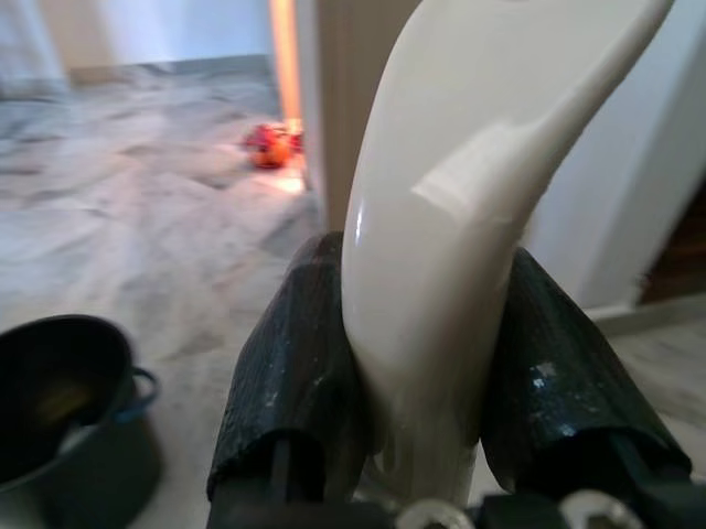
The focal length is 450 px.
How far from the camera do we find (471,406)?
0.062m

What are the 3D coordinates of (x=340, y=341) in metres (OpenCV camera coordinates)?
(-0.002, 0.011, 0.061)

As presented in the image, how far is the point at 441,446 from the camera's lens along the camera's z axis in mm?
64

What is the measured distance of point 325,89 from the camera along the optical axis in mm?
977

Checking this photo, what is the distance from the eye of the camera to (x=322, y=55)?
927 mm

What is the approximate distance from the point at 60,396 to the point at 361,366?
94.7 cm

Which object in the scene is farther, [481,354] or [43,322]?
[43,322]

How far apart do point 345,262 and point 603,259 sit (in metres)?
0.933

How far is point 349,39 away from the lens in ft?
3.012

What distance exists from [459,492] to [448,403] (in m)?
0.025

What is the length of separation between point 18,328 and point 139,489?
337 millimetres

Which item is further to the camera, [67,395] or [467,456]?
[67,395]

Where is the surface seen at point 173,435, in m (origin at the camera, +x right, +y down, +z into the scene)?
(-0.348, 0.344, 0.855)

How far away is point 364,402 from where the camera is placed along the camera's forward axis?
6.2 centimetres

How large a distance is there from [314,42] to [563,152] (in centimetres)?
95.2

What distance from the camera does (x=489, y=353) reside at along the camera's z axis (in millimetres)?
59

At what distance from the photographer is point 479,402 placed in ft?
0.209

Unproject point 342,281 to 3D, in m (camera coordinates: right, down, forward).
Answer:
(-0.002, 0.003, 0.062)

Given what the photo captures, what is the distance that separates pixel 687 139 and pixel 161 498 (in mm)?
1105

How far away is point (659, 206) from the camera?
0.812 meters
